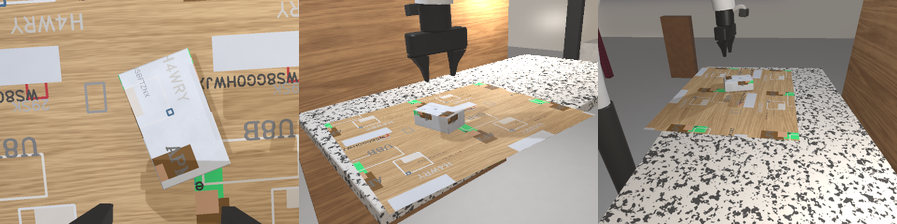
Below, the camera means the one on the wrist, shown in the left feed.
Operator: What is the distance between the box near (174, 118) and the point at (278, 77), measured point to point (millimetres)?
Robot: Around 122mm.
Operator: What is the distance between the point at (254, 188) and the point at (186, 205), measured point to point (millimetres)?
Robot: Around 74mm.
Operator: What is the distance between the point at (89, 40) and the point at (31, 190), measured point to point (millimetres)?
Robot: Around 164mm.
Operator: What is the distance between the point at (186, 72) and the point at (152, 205), measured point to point (millimetres)?
Robot: Around 143mm.
Operator: How far is the point at (152, 205) from me, looking through this camera (millimetres)?
Robot: It's about 264mm away.
Operator: whats closer to the camera the box near (174, 118) or the point at (278, 77)
Robot: Should be the box near (174, 118).
Operator: Check the photo: how much farther is the point at (31, 190) than the point at (186, 72) (millimetres)?
Robot: Close to 53mm.
Operator: Give the depth of the point at (254, 188) relative to the camera. (in millimetres)
Robot: Approximately 259mm.
